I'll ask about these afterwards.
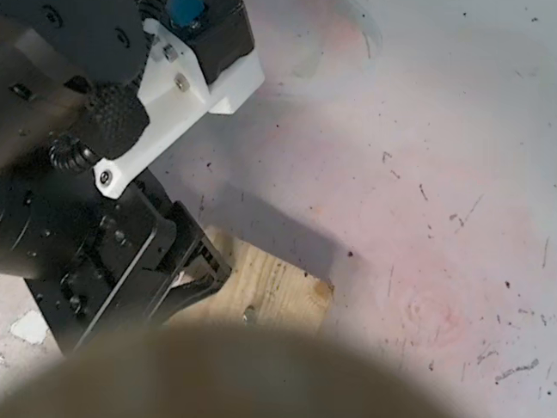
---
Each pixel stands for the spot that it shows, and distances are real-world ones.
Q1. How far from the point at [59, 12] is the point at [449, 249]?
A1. 30.5 cm

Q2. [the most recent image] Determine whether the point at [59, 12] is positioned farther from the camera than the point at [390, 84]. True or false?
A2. False

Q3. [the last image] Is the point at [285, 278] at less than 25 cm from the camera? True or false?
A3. False

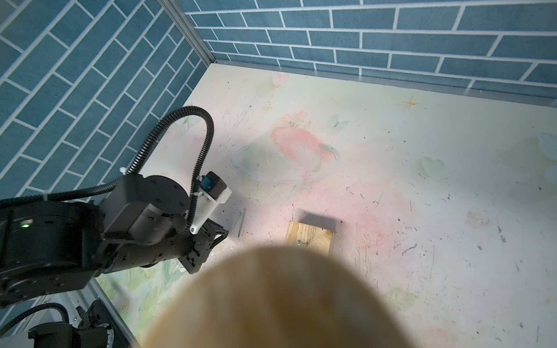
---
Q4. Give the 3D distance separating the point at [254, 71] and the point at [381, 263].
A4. 59.0 cm

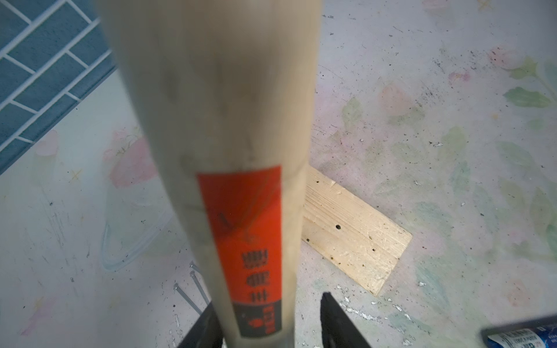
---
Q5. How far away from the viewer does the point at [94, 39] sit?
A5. 34.0 cm

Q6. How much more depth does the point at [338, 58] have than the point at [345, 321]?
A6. 24.0 cm

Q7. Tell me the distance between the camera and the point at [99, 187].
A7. 32.6 cm

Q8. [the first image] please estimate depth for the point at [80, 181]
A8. 22.3 cm

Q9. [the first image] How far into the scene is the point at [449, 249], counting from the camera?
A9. 38.5 cm

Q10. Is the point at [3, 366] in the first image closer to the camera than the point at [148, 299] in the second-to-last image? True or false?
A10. True

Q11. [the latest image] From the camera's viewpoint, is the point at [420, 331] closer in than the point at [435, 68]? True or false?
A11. True

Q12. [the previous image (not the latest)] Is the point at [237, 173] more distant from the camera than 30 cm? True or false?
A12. True

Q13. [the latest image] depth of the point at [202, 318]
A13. 7.8 cm

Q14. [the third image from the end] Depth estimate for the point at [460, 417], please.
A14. 37.3 cm

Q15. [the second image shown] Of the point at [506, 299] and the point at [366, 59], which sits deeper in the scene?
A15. The point at [366, 59]

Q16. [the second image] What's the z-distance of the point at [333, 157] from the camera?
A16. 42.3 cm

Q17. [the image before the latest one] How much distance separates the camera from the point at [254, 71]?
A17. 61.6 cm

